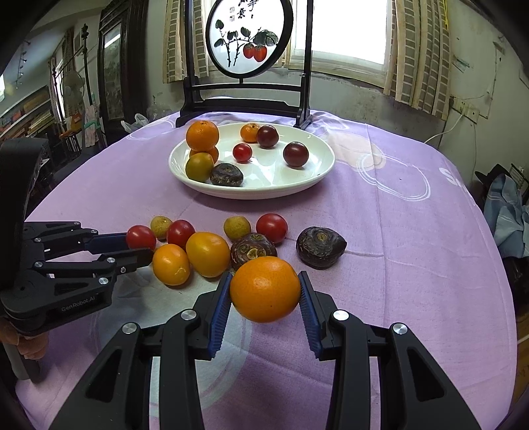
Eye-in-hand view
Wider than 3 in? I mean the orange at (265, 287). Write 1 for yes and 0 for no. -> 0
